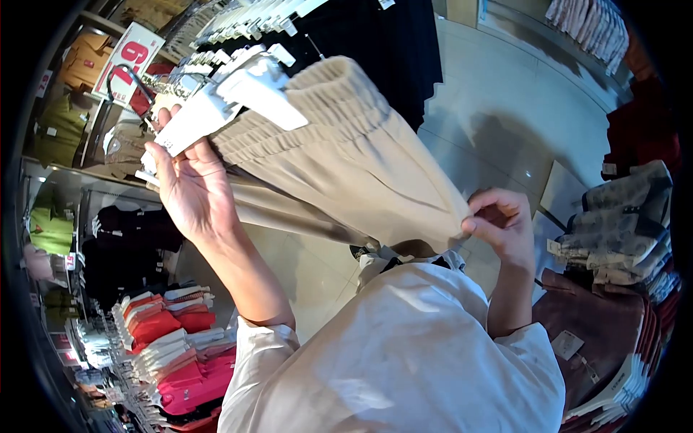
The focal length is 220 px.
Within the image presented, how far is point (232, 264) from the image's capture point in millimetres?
234

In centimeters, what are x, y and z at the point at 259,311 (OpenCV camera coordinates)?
(-13.7, 13.9, 30.2)

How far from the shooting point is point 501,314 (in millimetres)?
285

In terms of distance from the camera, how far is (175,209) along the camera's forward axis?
169 mm

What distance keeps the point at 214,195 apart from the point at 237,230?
0.162 ft

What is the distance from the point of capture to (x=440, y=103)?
54.52 inches

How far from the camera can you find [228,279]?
24.9 cm

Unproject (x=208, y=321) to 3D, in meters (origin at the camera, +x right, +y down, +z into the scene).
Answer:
(-0.949, 0.683, 1.168)

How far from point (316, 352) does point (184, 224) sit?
22.0 centimetres

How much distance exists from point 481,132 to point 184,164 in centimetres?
168.2

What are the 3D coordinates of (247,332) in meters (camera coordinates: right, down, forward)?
(-0.159, 0.175, 0.292)

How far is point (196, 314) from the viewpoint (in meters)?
1.053

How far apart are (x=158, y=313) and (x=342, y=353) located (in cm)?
116.9

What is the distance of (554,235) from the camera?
99.0 centimetres

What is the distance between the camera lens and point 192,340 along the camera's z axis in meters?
0.868

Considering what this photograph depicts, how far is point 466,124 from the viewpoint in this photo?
1334mm

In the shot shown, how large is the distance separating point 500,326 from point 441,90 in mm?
1653

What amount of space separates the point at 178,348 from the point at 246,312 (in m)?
0.948
